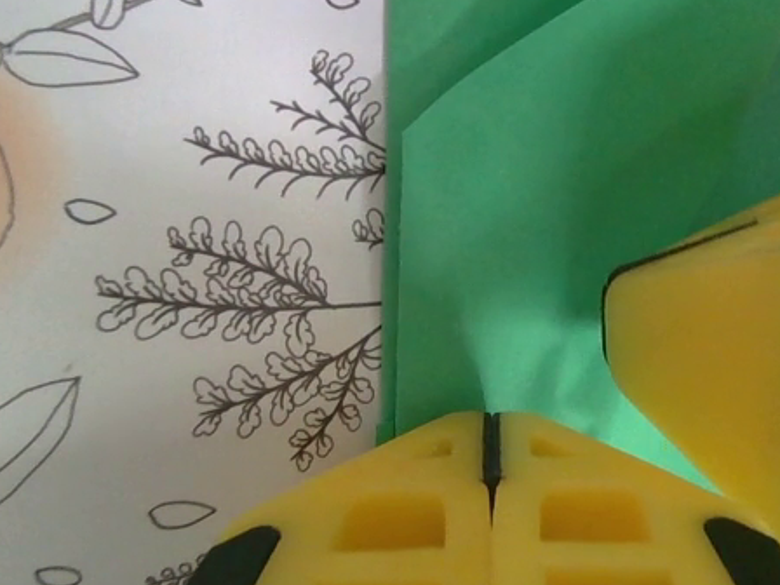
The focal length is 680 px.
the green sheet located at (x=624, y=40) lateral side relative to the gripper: right
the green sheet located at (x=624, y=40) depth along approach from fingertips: 2.8 centimetres
